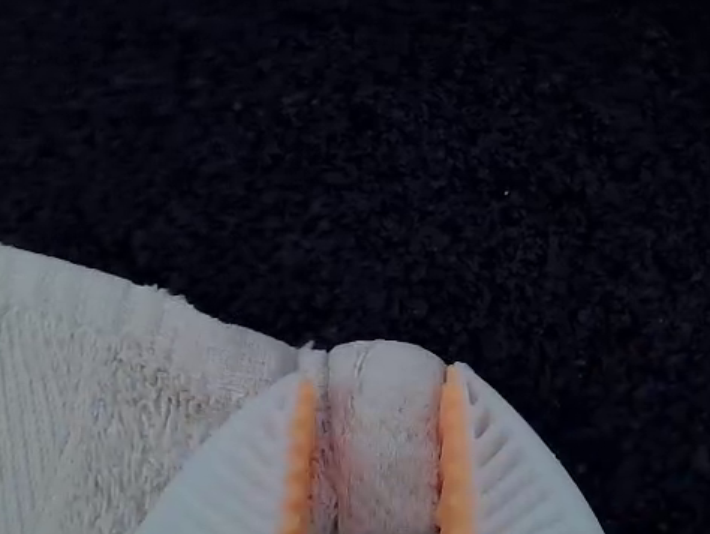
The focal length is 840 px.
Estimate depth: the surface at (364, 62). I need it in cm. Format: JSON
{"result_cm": 13.7}
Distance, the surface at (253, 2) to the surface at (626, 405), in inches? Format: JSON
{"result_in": 3.7}
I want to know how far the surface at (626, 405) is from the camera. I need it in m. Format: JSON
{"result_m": 0.114}
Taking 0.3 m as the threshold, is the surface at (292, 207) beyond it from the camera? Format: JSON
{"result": false}
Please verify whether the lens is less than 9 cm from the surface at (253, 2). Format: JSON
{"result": false}
